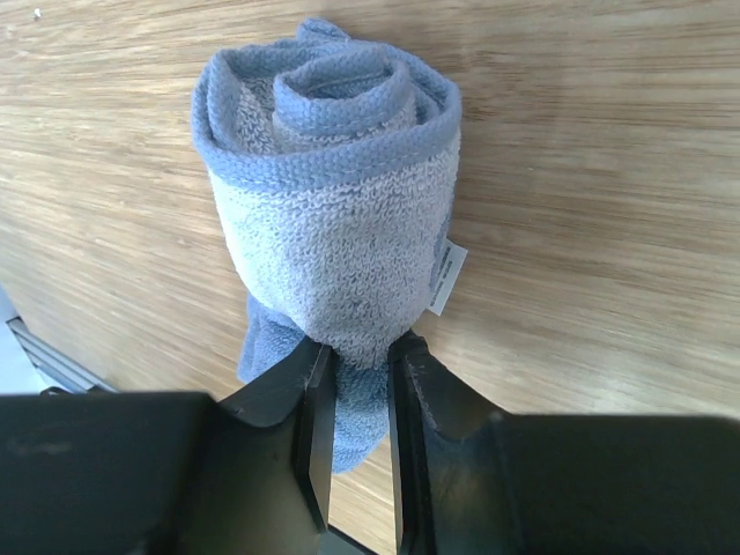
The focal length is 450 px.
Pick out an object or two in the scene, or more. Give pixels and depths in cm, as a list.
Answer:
- pale grey-blue towel (335, 231): 9.0 cm

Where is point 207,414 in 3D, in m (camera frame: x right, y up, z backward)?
(-0.014, -0.012, -0.040)

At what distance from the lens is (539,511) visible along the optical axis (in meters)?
0.034

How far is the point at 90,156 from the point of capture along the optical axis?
0.794 ft

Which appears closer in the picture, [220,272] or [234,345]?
[220,272]

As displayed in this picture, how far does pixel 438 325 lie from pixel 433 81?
84 mm

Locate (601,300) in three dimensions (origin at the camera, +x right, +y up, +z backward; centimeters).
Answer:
(6.1, -0.6, -12.0)

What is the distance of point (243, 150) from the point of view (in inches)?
3.58

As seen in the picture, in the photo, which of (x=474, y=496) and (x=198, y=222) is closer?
(x=474, y=496)

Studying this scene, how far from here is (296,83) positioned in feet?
0.296

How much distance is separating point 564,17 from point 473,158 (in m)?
0.038

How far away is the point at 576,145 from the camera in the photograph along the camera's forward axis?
10.5 cm

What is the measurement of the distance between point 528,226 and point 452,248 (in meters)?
0.025

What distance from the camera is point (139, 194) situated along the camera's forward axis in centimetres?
23.2

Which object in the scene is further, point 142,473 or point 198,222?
point 198,222

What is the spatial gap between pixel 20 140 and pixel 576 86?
32.9 centimetres

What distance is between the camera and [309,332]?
0.372 feet

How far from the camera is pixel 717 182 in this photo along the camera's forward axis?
0.305 feet
